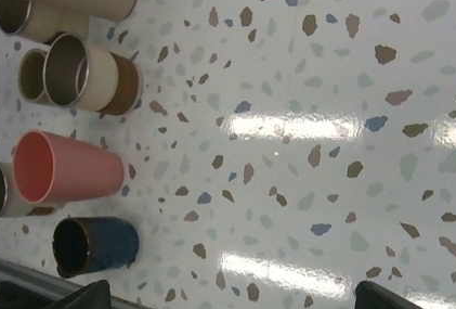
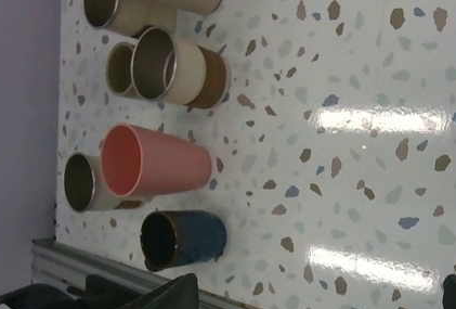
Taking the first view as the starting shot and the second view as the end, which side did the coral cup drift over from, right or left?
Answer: left
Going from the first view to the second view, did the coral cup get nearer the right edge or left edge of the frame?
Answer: right edge
